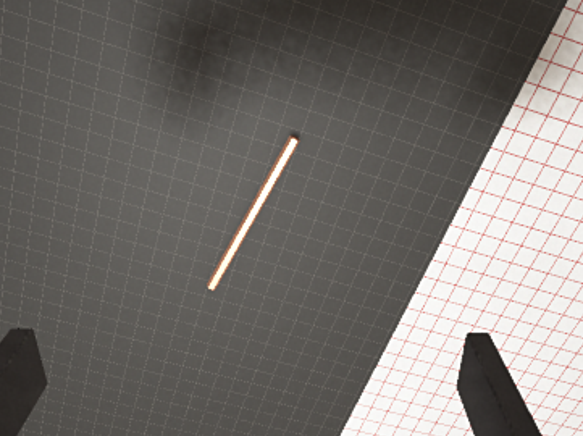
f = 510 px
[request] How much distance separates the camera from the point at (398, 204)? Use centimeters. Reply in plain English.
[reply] The depth is 21.9 cm.
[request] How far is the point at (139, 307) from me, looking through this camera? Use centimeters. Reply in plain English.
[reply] Approximately 24.5 cm.
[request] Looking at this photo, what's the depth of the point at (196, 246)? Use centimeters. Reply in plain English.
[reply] Looks like 22.9 cm.
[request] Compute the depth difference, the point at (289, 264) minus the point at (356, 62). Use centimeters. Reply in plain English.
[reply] Roughly 4.0 cm.
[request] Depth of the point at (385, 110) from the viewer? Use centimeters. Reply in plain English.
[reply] About 20.1 cm.
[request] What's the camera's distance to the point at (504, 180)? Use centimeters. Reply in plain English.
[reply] Depth: 21.4 cm.
